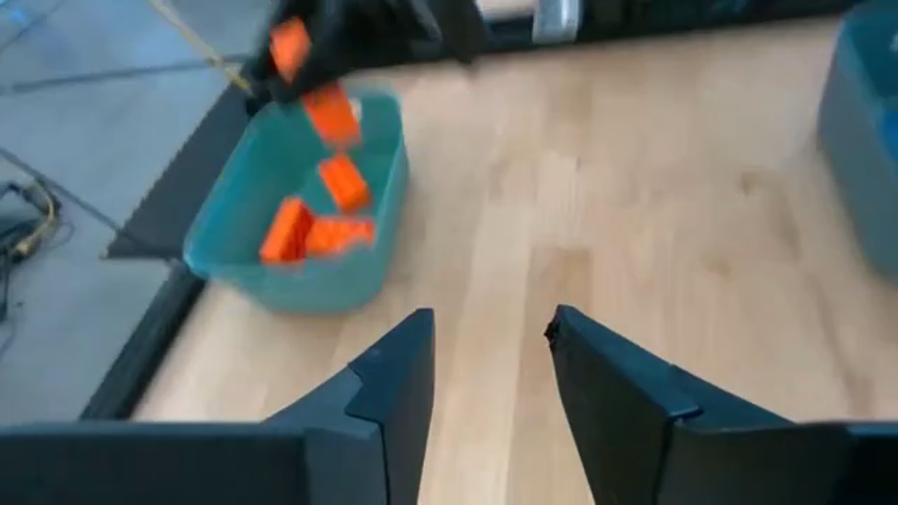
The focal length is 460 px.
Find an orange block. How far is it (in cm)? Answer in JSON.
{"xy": [344, 183], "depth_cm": 42.6}
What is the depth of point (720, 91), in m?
0.421
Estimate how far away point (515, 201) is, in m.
0.400
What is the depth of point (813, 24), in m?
0.446
